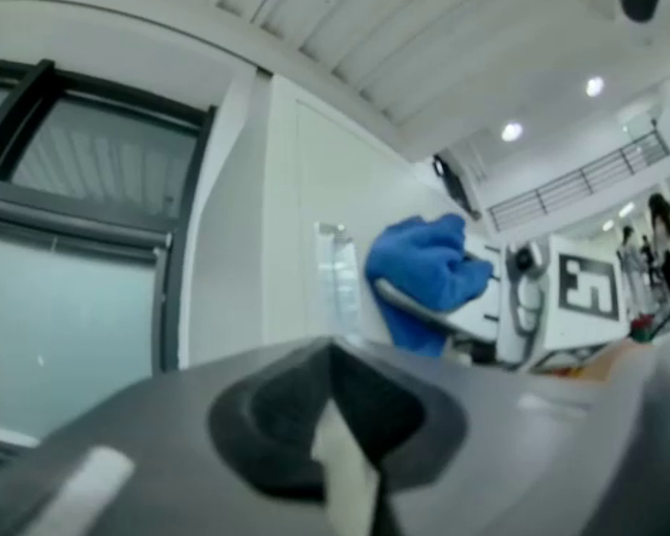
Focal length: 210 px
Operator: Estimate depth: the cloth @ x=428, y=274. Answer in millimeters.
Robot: Measured from the camera, the cloth @ x=428, y=274 is 139 millimeters away.
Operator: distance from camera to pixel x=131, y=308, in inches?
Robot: The depth of pixel x=131, y=308 is 22.1 inches.
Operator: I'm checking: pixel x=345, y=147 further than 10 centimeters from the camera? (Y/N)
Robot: Y
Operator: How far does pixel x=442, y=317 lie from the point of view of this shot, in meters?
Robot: Pixel x=442, y=317 is at a depth of 0.157 meters.
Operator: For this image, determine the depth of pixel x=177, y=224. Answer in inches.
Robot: Measured from the camera, pixel x=177, y=224 is 24.9 inches away.
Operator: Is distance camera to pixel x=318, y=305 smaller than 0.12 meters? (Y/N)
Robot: N
